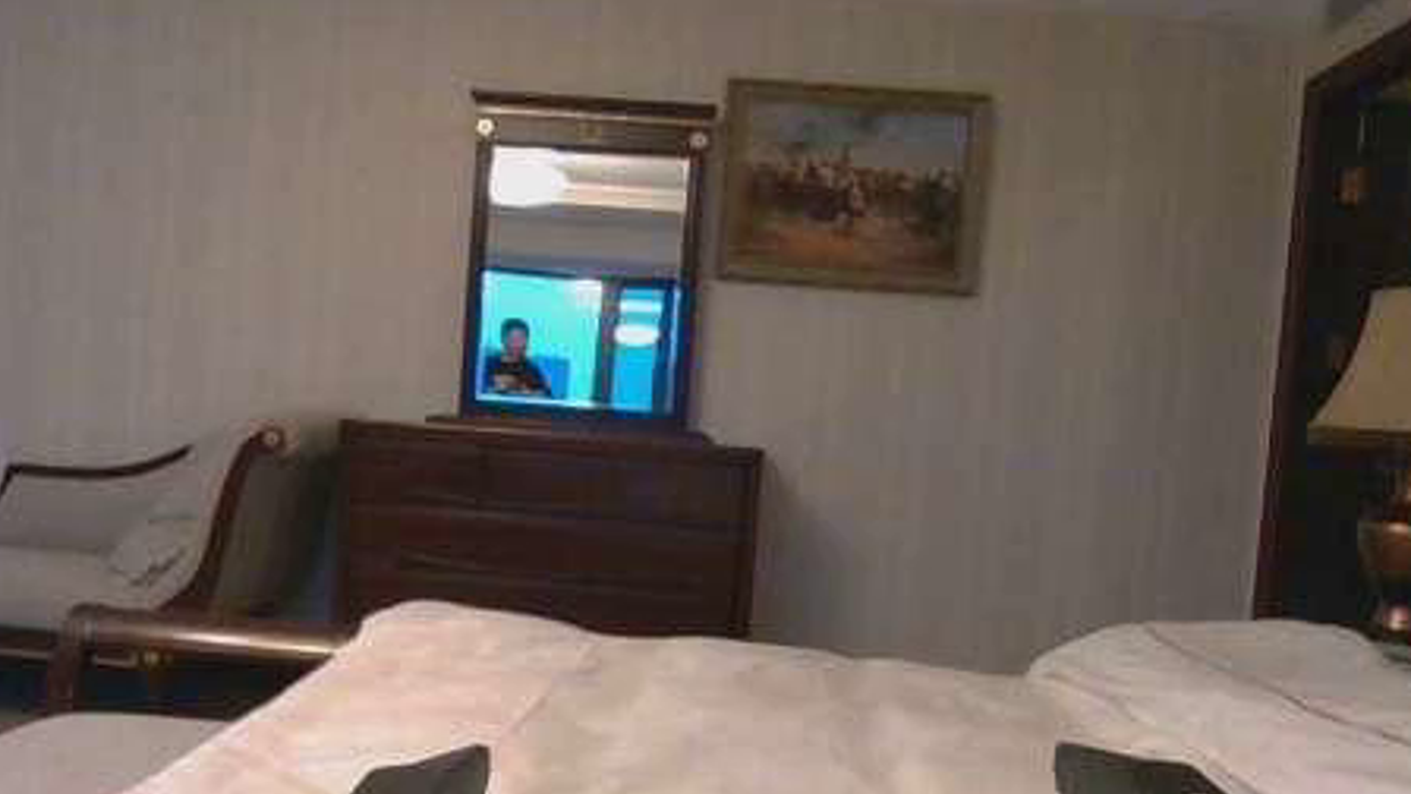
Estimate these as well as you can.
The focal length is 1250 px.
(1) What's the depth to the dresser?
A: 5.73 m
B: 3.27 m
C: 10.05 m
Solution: B
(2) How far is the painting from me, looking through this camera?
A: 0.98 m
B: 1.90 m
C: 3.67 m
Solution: C
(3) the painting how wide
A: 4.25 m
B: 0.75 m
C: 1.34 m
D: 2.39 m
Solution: B
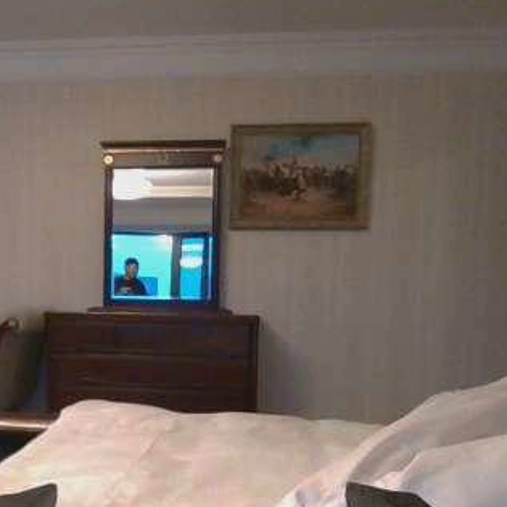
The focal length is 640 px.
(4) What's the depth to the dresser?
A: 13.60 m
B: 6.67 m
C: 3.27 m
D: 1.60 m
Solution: C
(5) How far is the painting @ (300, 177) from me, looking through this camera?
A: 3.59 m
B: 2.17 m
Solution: A
